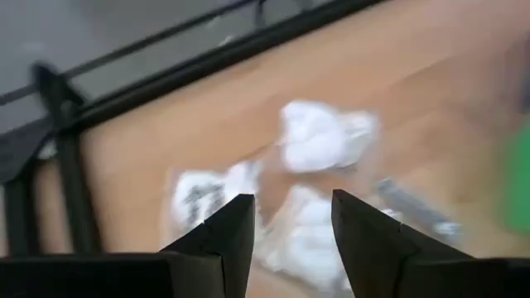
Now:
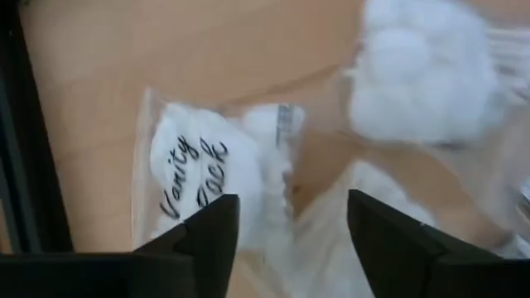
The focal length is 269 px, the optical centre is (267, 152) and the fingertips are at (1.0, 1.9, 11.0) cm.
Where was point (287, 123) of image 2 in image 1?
[251, 170]
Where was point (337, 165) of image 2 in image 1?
[283, 190]
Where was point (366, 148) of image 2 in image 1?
[297, 178]
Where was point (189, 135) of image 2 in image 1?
[198, 184]
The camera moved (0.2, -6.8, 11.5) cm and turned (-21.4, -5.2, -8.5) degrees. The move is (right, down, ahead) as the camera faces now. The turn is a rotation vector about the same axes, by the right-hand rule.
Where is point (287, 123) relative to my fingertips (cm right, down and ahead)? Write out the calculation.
Same point in image 1: (251, 170)
Lens distortion: small
With the camera's turn undone = (251, 170) rotated by (21.4, 5.2, 8.5) degrees = (281, 66)
Parallax in y = 66 - 123 = -57 px
Pixels from centre = 66 - 152 = -86 px
Depth = (focal length * move down - pixels from centre * move ahead) / parallax = (269 * (-6.8) - (-86) * 11.5) / (-57) = (-1829.2 - (-989)) / (-57) = -840.2 / (-57) = 14.7 cm
Right of the camera = (x - centre x) * depth / focal length = (287 - 267) * 14.7 / 269 = 1.1 cm
Down from the camera = (y - centre y) * depth / focal length = (123 - 152) * 14.7 / 269 = -1.6 cm
Offset = (right, down, depth) - fingertips = (1.1, -1.6, 14.7) - (1.0, 1.9, 11.0) = (0.1, -3.5, 3.7) cm
Between the fingers? no
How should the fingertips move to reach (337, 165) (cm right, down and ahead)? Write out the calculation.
Same point in image 1: (283, 190)
Lens distortion: small
With the camera's turn undone = (283, 190) rotated by (21.4, 5.2, 8.5) degrees = (310, 92)
Parallax in y = 92 - 165 = -73 px
Pixels from centre = 92 - 152 = -60 px
Depth = (focal length * move down - pixels from centre * move ahead) / parallax = (269 * (-6.8) - (-60) * 11.5) / (-73) = (-1829.2 - (-690)) / (-73) = -1139.2 / (-73) = 15.6 cm
Right of the camera = (x - centre x) * depth / focal length = (337 - 267) * 15.6 / 269 = 4.1 cm
Down from the camera = (y - centre y) * depth / focal length = (165 - 152) * 15.6 / 269 = 0.8 cm
Offset = (right, down, depth) - fingertips = (4.1, 0.8, 15.6) - (1.0, 1.9, 11.0) = (3.1, -1.1, 4.6) cm
Between the fingers? no
